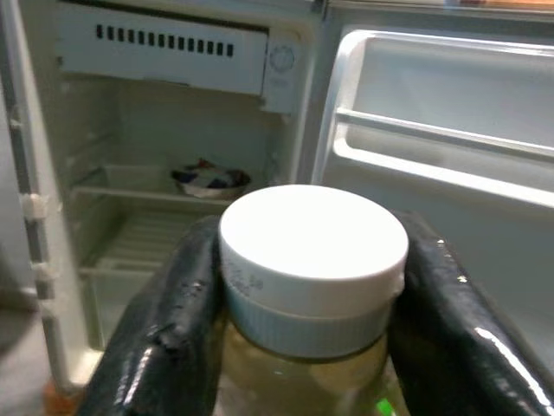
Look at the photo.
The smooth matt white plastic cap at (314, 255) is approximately 3 centimeters in width.
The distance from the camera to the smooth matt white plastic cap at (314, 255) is 6 centimeters.
